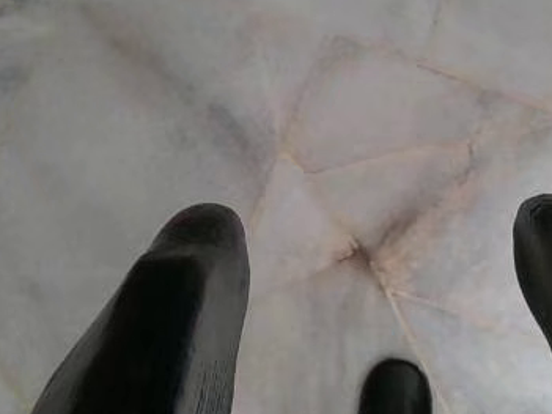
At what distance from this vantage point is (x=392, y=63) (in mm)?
689

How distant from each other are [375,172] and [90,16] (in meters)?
0.382

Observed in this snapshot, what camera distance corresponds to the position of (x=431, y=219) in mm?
657

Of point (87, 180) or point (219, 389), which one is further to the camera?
point (87, 180)

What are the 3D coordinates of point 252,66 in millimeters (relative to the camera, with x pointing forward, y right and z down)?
(711, -26, -157)

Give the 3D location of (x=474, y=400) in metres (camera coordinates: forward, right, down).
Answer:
(0.622, 0.196, 0.191)

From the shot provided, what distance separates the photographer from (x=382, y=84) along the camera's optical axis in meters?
0.687

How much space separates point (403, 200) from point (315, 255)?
0.109 metres

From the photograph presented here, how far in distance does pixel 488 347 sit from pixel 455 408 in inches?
2.70

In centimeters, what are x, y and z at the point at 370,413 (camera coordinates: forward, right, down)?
(61.6, 9.2, 19.9)

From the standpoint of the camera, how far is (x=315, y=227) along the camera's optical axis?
67.3cm

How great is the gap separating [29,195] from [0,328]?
145mm

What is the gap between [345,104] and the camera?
0.690m

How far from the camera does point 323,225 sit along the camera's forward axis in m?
0.672

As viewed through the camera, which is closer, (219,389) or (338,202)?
(219,389)

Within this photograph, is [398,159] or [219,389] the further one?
[398,159]

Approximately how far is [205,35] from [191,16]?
30 millimetres

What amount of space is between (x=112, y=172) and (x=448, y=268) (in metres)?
0.378

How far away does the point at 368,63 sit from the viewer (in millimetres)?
693

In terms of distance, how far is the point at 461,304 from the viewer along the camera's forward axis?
2.094ft

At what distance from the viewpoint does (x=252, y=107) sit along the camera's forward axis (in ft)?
2.307
